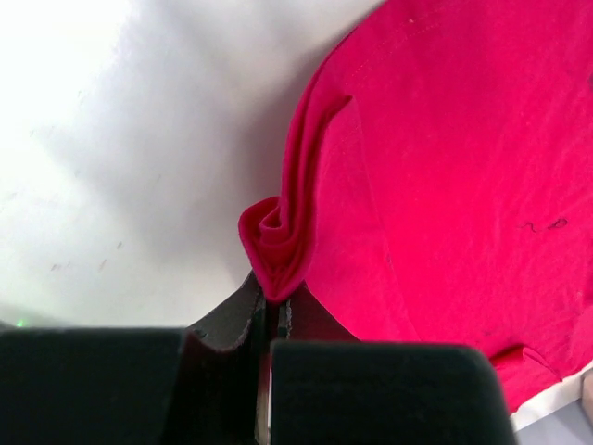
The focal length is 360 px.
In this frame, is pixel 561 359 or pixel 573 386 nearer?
pixel 561 359

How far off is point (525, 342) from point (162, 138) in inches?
17.33

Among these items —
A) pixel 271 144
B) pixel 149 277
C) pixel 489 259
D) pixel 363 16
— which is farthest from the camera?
pixel 489 259

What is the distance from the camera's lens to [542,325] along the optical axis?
1.308ft

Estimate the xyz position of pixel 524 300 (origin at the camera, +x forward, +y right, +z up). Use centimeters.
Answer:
(35.7, 22.8, -7.5)

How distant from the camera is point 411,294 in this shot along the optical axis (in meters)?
0.29

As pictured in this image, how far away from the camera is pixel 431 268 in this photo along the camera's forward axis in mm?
285

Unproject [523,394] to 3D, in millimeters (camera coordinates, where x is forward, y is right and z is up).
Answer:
(508, 324, -240)

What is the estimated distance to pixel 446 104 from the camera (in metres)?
0.21

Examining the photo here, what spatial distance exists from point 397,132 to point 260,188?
0.278ft

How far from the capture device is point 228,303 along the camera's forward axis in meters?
0.10

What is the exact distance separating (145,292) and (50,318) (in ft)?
0.19

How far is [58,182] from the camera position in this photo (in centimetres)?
17.3

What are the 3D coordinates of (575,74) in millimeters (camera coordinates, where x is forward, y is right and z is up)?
(219, 171, 92)

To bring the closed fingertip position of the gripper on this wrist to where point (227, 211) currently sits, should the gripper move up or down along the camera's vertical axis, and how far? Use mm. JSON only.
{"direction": "up", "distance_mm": 25}

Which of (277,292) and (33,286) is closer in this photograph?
(277,292)

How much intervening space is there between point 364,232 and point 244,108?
0.372 ft

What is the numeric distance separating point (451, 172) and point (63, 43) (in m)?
0.22

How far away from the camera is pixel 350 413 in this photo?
0.03 m

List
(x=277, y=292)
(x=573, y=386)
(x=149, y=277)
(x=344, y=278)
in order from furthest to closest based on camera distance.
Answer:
(x=573, y=386) > (x=344, y=278) > (x=149, y=277) > (x=277, y=292)

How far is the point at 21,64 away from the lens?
0.14 meters

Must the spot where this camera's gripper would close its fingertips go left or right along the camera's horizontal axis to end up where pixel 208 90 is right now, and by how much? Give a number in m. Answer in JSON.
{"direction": "left", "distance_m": 0.034}

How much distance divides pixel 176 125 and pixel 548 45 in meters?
0.21

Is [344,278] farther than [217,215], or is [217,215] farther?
[344,278]

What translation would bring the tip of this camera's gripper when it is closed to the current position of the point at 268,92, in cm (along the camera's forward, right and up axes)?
(2.6, -0.7, 8.2)

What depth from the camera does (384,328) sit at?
0.994 feet

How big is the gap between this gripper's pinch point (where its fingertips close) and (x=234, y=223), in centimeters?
7.6
